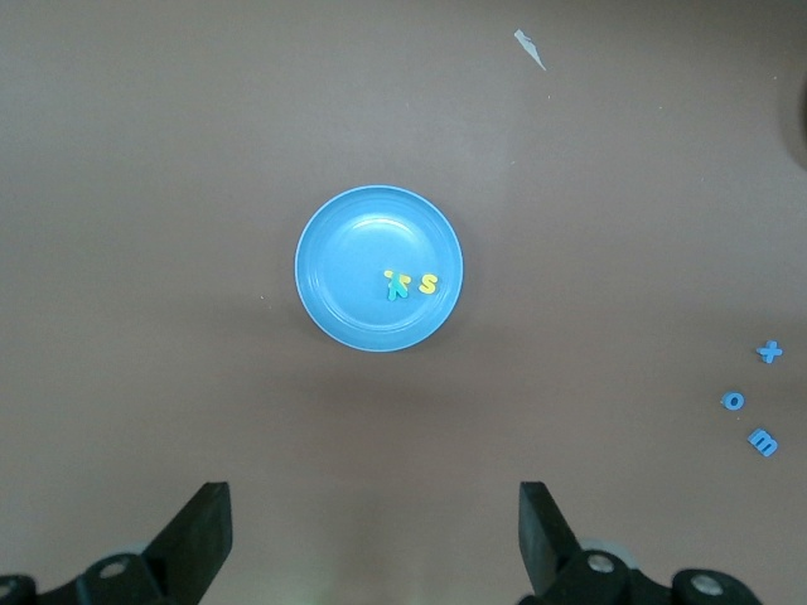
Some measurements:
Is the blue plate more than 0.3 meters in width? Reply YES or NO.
NO
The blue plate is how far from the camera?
around 0.593 meters
